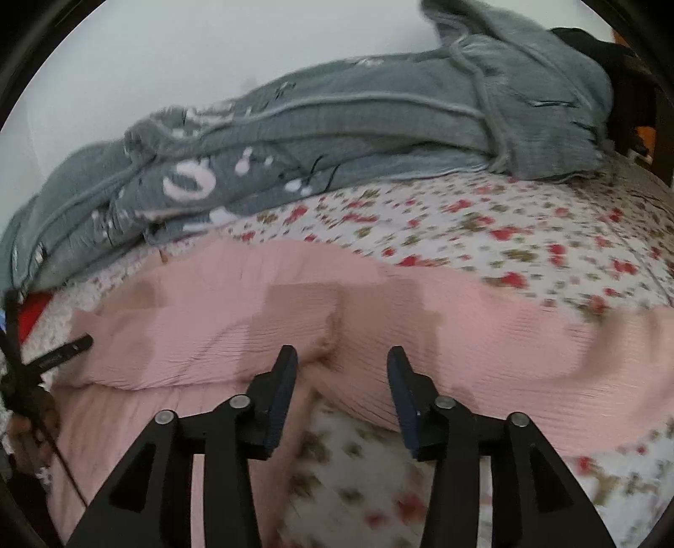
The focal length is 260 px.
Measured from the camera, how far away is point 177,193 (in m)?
0.314

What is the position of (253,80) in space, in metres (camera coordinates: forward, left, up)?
(0.453, 0.217, 0.495)

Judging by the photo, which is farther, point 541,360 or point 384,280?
point 384,280

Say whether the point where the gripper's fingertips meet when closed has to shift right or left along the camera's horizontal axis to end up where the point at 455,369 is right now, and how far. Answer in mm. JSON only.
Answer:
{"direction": "right", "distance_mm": 62}

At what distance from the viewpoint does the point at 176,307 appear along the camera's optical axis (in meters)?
0.211

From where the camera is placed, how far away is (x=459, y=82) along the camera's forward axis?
9.91 inches

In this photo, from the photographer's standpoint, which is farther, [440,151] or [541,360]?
[440,151]

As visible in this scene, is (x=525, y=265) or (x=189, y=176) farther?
(x=189, y=176)

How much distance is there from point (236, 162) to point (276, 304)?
241 mm

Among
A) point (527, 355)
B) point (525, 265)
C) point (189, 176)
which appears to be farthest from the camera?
point (189, 176)

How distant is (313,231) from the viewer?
0.922 feet

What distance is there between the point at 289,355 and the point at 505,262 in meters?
0.184

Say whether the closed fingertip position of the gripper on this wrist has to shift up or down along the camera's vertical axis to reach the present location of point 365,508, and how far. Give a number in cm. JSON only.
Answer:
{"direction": "down", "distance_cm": 6.6}

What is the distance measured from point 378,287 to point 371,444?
111mm

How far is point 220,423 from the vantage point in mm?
65

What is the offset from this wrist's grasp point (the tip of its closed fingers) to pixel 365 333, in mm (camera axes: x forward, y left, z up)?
(29, -13, 7)

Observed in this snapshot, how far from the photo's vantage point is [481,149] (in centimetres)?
29.6

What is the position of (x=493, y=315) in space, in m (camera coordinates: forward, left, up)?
(0.152, -0.100, -0.019)

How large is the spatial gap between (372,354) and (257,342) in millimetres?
75

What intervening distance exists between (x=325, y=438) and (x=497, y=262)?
0.183 m

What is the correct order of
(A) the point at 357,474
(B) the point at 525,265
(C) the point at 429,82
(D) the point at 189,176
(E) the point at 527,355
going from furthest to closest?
(D) the point at 189,176, (C) the point at 429,82, (B) the point at 525,265, (E) the point at 527,355, (A) the point at 357,474

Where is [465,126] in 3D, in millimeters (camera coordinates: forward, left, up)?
(273, -164, 215)

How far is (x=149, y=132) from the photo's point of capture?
0.295 m

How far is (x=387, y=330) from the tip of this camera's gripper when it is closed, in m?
0.039

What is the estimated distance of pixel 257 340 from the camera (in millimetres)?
162

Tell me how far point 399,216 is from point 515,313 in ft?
0.524

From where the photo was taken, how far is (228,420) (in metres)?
0.067
